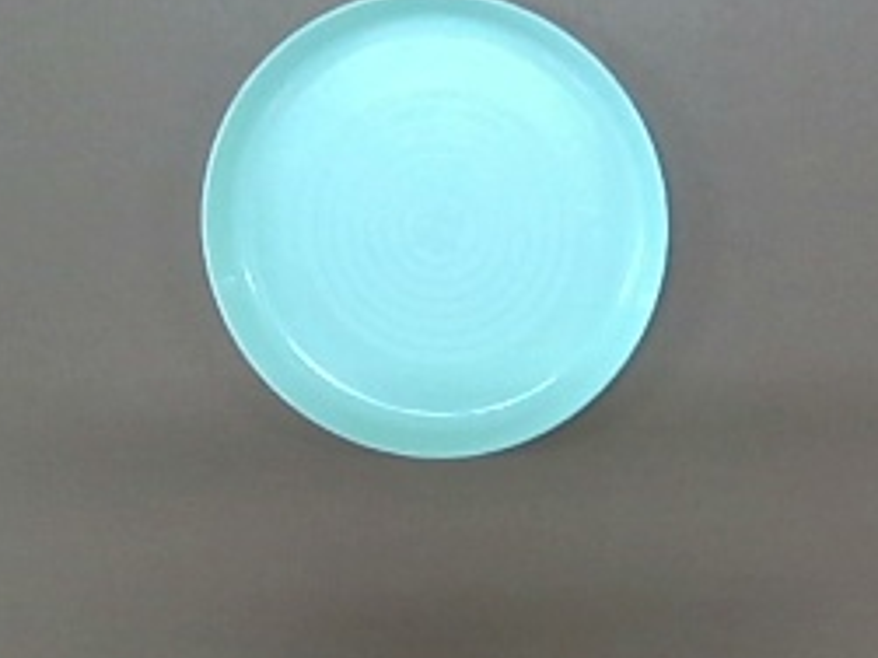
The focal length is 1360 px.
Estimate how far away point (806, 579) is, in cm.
59.7
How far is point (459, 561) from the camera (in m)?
0.592
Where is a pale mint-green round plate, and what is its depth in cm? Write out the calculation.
Pixel: (432, 190)
Edge pixels: (204, 224), (666, 224)
Apparent size = 666 − 204 = 462 px
Actual size ≈ 18.6 cm
Distance from the camera = focal length × actual size / apparent size = 1360 × 18.6 / 462 = 54.8 cm
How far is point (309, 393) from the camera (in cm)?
56.6
